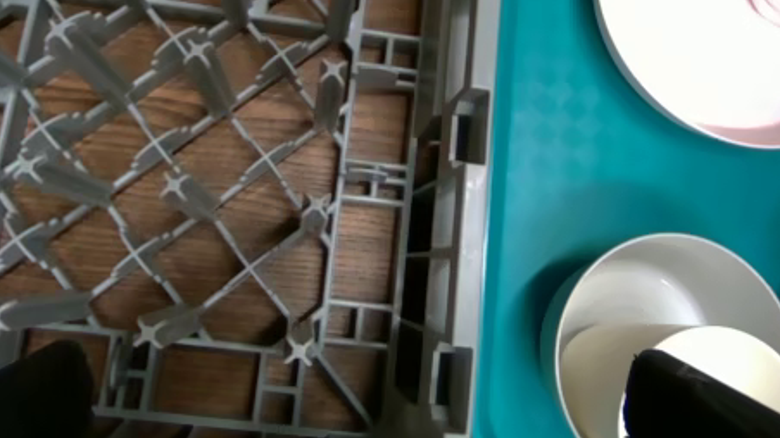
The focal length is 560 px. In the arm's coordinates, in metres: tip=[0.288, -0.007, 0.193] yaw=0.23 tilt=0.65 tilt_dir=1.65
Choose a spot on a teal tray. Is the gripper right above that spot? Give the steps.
Teal tray: at (606, 173)
Spot straight below the gripper: (316, 310)
Offset right in the picture ≈ 0.164 m
Offset up in the picture ≈ 0.076 m
Picture right, in the arm's axes = (cos(yaw), sin(yaw)) = (cos(0.23), sin(0.23)) = (0.974, 0.228)
Picture up, in the arm's axes = (-sin(yaw), cos(yaw)) = (-0.228, 0.974)
Move = offset right × picture right + offset up × picture up = 0.164 × (0.974, 0.228) + 0.076 × (-0.228, 0.974) = (0.142, 0.111) m
New position = tip + move = (0.288, -0.007) + (0.142, 0.111) = (0.430, 0.104) m
Length of the move = √(0.142² + 0.111²) = 0.180 m
Lined up (within 0.02 m)? 0.180 ≥ 0.02, so no
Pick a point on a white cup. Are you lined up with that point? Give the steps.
White cup: at (725, 352)
Spot straight below the gripper: (316, 310)
Offset right in the picture ≈ 0.154 m
Offset up in the picture ≈ -0.012 m
Picture right, in the arm's axes = (cos(yaw), sin(yaw)) = (cos(0.23), sin(0.23)) = (0.974, 0.228)
Picture up, in the arm's axes = (-sin(yaw), cos(yaw)) = (-0.228, 0.974)
Move = offset right × picture right + offset up × picture up = 0.154 × (0.974, 0.228) + (-0.012) × (-0.228, 0.974) = (0.153, 0.023) m
New position = tip + move = (0.288, -0.007) + (0.153, 0.023) = (0.441, 0.016) m
Length of the move = √(0.153² + 0.023²) = 0.155 m
Lined up (within 0.02 m)? 0.155 ≥ 0.02, so no
